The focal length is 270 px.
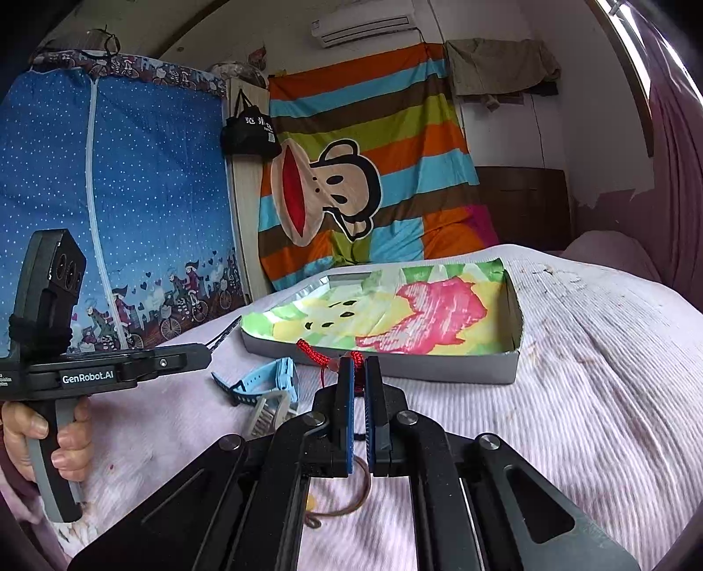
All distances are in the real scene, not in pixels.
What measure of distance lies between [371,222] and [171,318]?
1.12 meters

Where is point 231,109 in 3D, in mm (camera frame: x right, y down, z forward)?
(-695, -1067, 1157)

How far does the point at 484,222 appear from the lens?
134.6cm

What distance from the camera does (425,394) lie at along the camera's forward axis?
0.23 meters

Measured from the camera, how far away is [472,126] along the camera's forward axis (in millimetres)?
1364

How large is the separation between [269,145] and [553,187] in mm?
1723

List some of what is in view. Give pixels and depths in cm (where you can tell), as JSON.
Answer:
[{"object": "white comb-like clip", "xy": [273, 415]}, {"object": "blue watch", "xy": [264, 380], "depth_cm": 28.6}, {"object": "red cord bracelet", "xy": [315, 355]}]

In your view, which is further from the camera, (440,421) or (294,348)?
(294,348)

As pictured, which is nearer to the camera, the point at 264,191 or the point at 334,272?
the point at 334,272

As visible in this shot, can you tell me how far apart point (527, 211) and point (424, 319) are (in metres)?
1.48

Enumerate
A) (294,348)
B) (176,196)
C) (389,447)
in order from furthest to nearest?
(176,196) > (294,348) > (389,447)

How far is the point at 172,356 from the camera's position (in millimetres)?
147

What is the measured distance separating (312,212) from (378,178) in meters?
0.45

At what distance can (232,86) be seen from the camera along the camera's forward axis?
1113mm

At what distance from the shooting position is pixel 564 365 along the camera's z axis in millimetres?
195

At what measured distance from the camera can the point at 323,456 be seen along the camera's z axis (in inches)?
2.58

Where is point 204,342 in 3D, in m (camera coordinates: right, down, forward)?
(-0.215, 0.068, 0.346)

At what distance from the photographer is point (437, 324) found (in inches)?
13.46
